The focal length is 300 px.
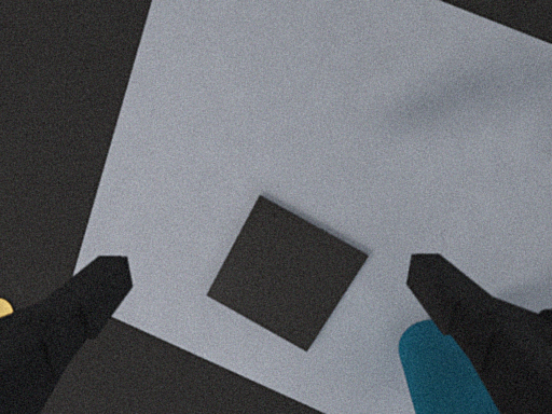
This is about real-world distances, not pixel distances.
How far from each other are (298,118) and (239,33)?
0.229 feet

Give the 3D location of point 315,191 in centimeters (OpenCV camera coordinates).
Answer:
(2.9, -1.1, 21.8)

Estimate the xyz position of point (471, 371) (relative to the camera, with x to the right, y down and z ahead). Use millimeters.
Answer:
(106, 89, 162)

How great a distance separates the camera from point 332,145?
212mm

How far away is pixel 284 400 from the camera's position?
0.251 meters

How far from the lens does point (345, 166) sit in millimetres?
213

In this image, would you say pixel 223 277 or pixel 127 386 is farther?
pixel 127 386

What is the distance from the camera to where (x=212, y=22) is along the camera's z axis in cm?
20.7

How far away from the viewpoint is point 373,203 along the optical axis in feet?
0.706

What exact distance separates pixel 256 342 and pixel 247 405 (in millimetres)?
61

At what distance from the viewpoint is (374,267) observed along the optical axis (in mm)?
223

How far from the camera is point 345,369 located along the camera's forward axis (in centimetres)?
23.9

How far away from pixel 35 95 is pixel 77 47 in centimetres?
5.1

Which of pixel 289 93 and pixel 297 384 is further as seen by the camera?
pixel 297 384

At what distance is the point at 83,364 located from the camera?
268mm

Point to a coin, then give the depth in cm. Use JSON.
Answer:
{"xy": [5, 306], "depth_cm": 26.4}

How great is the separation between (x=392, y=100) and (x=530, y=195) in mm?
114

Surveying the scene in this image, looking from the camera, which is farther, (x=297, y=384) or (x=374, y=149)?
(x=297, y=384)

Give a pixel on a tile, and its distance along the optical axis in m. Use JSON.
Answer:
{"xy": [286, 273], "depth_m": 0.226}

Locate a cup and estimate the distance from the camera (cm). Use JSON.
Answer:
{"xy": [440, 373], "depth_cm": 16.9}
